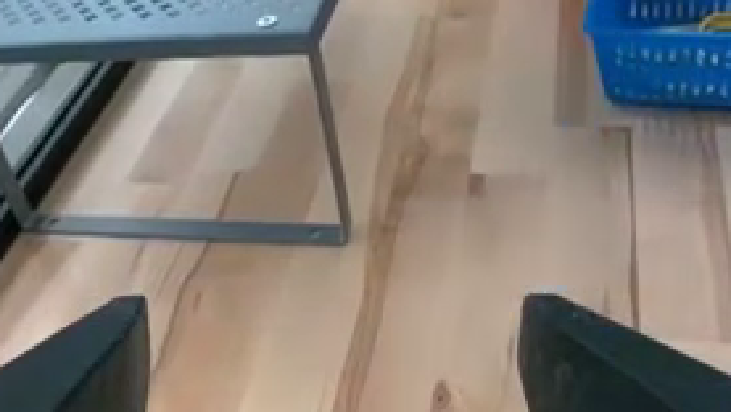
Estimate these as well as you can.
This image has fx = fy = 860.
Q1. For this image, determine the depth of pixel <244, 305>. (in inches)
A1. 17.7 in

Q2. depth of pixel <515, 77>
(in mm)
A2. 565 mm

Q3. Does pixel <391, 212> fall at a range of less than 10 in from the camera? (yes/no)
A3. no

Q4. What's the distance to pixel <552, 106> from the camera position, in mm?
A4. 536 mm

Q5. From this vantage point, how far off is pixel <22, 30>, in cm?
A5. 42.7 cm

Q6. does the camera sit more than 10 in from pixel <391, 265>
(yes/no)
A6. yes

